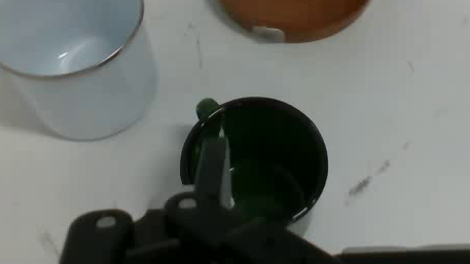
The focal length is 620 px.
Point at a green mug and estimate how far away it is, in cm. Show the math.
Position in the image: (277, 151)
Edges: (189, 134), (325, 180)
Size in pixels = √((325 − 189)² + (180 − 134)²) = 144 px
Physical size ≈ 9.0 cm
Depth = focal length × physical size / size in pixels = 620 × 9.0 / 144 = 38.8 cm
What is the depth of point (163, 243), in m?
0.129
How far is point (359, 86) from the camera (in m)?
0.492
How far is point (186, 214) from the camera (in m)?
0.132
